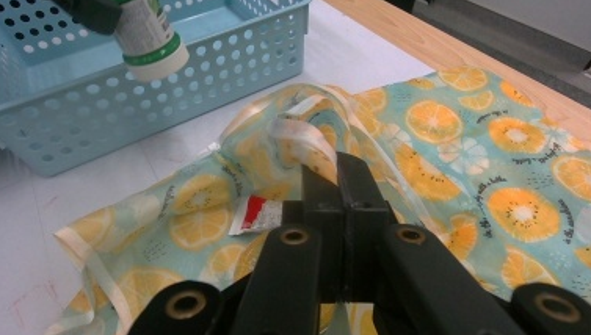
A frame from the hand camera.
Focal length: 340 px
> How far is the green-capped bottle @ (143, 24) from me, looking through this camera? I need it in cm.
19.7 cm.
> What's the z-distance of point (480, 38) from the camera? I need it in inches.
60.6 in.
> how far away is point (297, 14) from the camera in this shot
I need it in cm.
30.8 cm.
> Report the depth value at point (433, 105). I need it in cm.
32.1 cm.
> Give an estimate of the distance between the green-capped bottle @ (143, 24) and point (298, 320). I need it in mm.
201 mm.
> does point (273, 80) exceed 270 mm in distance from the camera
Yes.
